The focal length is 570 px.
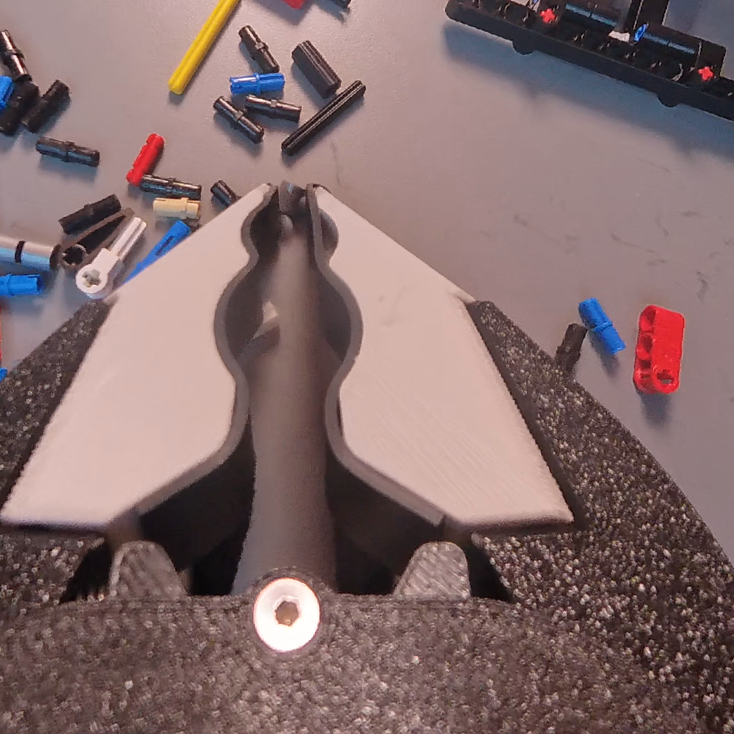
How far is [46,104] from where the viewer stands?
0.135 metres

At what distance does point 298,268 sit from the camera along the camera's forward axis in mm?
153

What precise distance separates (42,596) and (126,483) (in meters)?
0.014

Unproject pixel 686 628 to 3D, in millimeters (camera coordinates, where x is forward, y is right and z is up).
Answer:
(65, 30, -24)

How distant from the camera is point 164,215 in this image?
14.2 centimetres

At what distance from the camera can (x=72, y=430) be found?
0.073 metres

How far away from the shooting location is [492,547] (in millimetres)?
69

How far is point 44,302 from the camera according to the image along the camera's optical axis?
139 mm

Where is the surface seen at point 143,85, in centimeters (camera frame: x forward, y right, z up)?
(14.5, -6.5, 8.1)

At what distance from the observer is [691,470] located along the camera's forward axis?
0.561 feet

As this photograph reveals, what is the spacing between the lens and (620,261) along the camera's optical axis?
17.1 cm

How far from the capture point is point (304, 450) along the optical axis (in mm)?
151

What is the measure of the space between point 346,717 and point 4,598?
0.035 m

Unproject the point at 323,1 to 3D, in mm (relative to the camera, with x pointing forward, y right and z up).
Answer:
(157, -13, 113)
